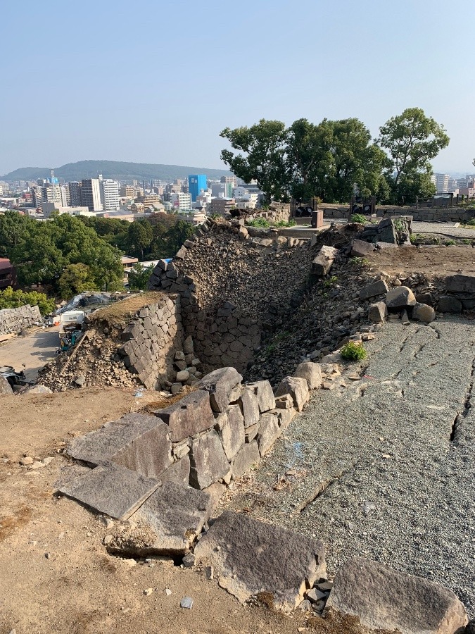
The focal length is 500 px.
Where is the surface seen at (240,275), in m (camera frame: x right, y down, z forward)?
(0.09, -1.34, 16.47)

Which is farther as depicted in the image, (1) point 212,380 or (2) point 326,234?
(2) point 326,234

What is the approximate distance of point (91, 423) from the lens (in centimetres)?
611

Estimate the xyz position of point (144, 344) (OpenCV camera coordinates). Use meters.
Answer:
(-2.58, 0.75, 14.01)

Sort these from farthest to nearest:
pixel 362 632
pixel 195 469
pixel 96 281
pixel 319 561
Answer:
pixel 96 281 → pixel 195 469 → pixel 319 561 → pixel 362 632

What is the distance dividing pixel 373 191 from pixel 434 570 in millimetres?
30688

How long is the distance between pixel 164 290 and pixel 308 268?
4871mm

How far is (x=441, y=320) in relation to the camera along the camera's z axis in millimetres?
11391

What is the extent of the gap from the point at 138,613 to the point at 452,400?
5.94 metres

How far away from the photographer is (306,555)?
4.13 meters

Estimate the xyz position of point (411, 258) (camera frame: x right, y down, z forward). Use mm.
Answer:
(5162, -1724, 14992)

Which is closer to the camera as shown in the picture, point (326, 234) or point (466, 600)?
point (466, 600)

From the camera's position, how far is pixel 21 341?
27281 millimetres

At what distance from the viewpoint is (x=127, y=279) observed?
58.6m

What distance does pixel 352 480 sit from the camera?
584 cm

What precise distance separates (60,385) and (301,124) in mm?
27712

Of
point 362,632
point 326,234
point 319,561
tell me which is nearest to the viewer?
point 362,632

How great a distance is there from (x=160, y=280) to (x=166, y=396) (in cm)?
900

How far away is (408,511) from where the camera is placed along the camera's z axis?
5.20m

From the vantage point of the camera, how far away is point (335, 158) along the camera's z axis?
34.2 m

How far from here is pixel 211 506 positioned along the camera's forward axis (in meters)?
4.64

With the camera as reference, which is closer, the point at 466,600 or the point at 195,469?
the point at 466,600

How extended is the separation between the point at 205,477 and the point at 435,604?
273 cm
